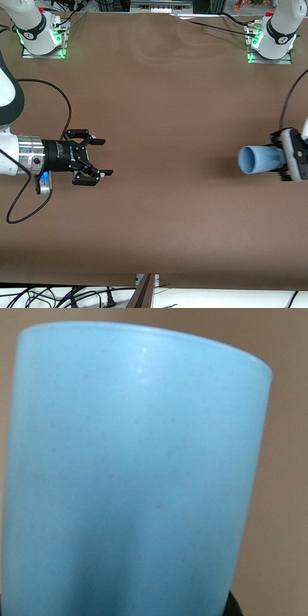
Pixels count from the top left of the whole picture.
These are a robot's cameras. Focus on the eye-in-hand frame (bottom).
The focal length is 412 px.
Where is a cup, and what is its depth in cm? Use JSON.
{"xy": [130, 496], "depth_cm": 9.0}
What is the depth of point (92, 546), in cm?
9.1
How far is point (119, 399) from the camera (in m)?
0.086
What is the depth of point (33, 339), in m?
0.093
